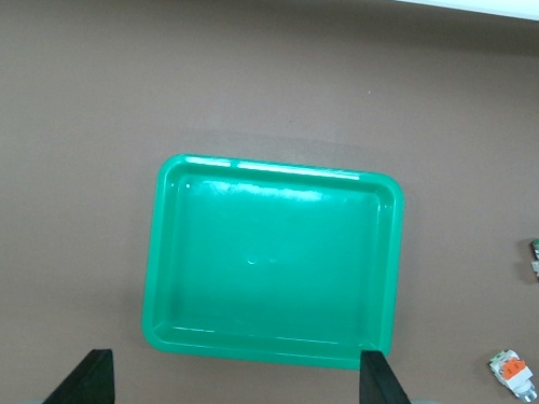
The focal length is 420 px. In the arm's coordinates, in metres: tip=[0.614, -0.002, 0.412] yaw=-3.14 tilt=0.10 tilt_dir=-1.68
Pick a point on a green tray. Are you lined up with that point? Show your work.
Green tray: at (274, 256)
Spot straight below the gripper: (254, 250)
Gap right in the picture ≈ 0.027 m
Gap up in the picture ≈ -0.010 m
Picture right, in the arm's axes = (cos(yaw), sin(yaw)) = (cos(-3.14), sin(-3.14)) = (-1.000, -0.002)
Picture up, in the arm's axes = (-sin(yaw), cos(yaw)) = (0.002, -1.000)
Move = gap right × picture right + gap up × picture up = 0.027 × (-1.000, -0.002) + (-0.010) × (0.002, -1.000) = (-0.027, 0.010) m
New position = tip + move = (0.614, -0.002) + (-0.027, 0.010) = (0.587, 0.008) m
Length of the move = √((-0.027)² + 0.010²) = 0.029 m
Lined up (within 0.02 m)? 0.029 ≥ 0.02, so no
